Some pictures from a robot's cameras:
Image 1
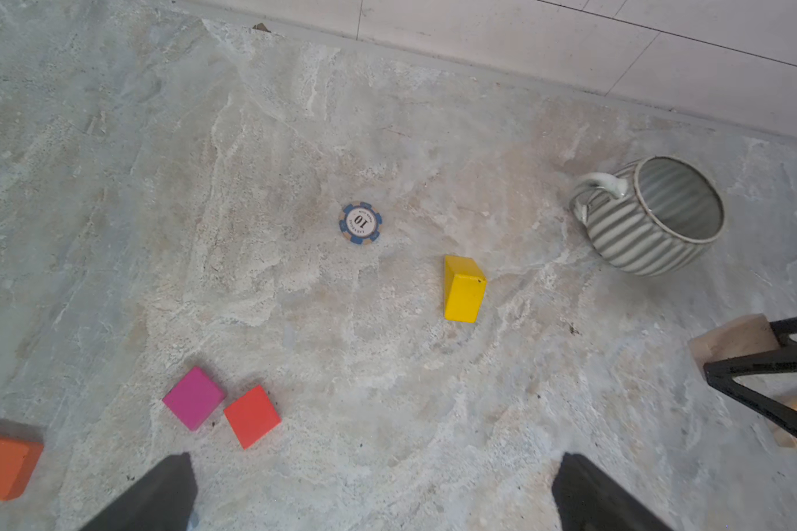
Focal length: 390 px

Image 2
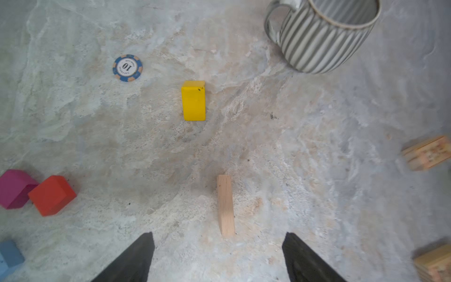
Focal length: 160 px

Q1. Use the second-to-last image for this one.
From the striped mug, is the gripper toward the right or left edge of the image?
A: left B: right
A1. A

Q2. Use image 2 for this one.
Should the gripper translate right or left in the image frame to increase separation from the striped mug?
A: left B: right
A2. A

